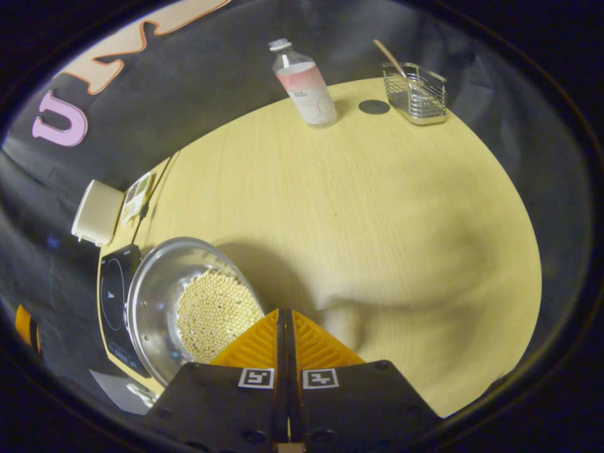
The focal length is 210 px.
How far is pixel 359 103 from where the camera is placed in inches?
12.10

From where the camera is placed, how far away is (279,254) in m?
0.247

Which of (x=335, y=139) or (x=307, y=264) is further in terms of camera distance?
(x=335, y=139)

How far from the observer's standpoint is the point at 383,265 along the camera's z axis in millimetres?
200

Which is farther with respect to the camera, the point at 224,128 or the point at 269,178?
the point at 224,128

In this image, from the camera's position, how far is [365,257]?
0.210 m

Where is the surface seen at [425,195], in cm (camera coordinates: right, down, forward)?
(15.0, -4.3, 20.9)

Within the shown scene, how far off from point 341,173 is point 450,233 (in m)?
0.164

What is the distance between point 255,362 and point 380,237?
18.6cm

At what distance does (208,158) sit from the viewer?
393 mm

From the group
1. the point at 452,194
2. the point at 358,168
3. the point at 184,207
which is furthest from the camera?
the point at 184,207

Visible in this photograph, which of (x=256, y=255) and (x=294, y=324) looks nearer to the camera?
(x=294, y=324)

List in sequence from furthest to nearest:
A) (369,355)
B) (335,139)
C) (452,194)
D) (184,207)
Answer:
(184,207) > (335,139) > (452,194) > (369,355)

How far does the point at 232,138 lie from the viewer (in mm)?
392

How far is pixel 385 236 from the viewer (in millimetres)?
211

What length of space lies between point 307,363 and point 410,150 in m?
0.295

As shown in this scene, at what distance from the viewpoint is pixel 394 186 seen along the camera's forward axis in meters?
0.228

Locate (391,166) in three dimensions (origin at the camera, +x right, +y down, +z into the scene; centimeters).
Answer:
(11.9, -9.0, 23.9)

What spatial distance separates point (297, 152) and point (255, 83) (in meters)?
0.238

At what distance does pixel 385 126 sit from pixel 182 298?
0.449 m

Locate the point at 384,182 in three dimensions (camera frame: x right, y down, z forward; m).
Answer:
(0.105, -0.063, 0.235)

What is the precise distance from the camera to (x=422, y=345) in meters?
0.148

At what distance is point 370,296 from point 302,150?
256 mm
